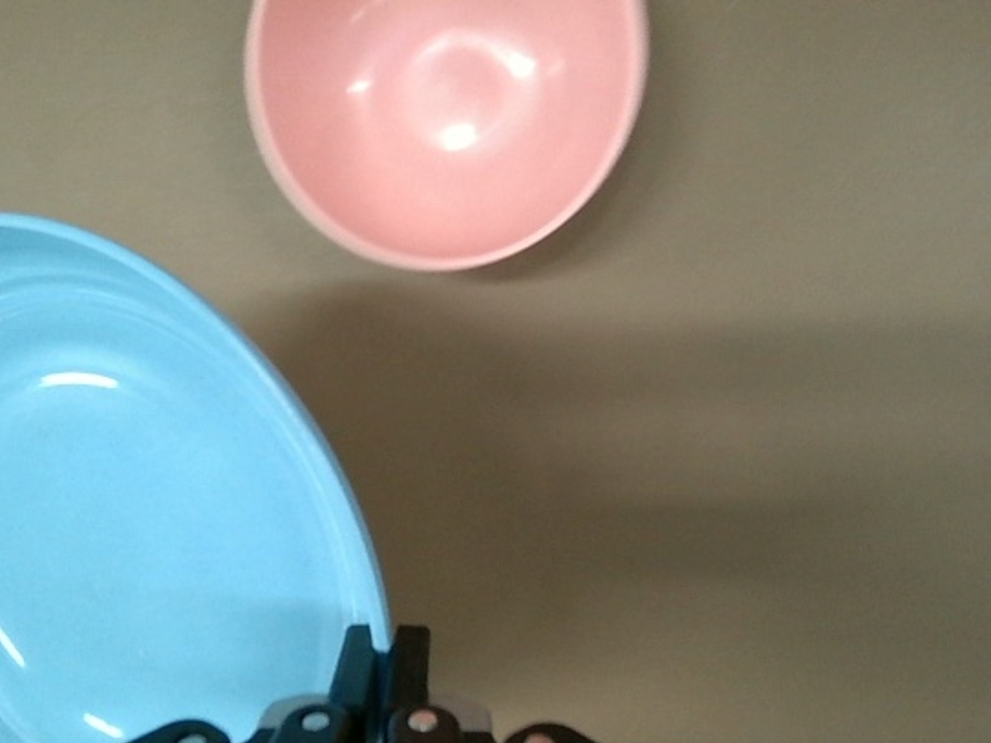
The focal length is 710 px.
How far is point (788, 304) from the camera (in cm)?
29.0
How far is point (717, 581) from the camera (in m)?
0.319
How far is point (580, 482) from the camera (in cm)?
31.9
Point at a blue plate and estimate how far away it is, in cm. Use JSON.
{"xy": [110, 542], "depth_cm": 17.4}
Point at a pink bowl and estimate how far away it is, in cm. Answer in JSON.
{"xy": [439, 116], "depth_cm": 28.2}
